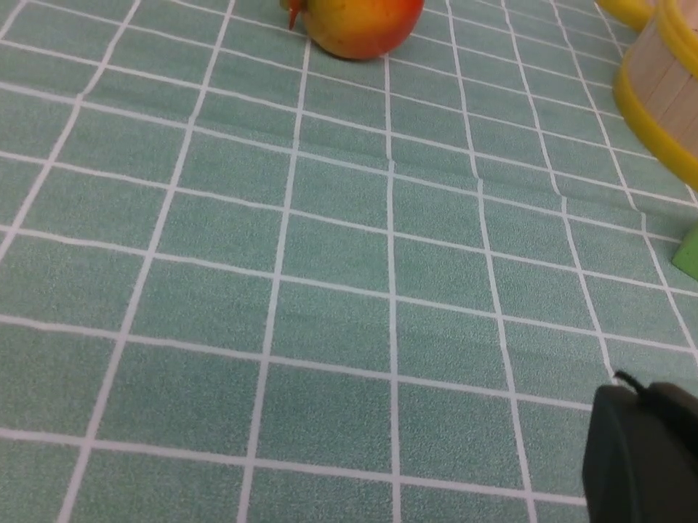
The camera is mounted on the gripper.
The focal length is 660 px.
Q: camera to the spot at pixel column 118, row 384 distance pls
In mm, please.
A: 212 millimeters
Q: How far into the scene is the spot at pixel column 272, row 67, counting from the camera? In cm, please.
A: 35.9 centimeters
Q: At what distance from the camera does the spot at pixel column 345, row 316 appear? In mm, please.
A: 254 millimeters
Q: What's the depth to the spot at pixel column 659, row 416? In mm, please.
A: 100 millimeters
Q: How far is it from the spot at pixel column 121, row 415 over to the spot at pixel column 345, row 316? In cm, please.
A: 8.8 centimeters
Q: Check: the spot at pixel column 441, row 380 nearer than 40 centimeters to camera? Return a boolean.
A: True
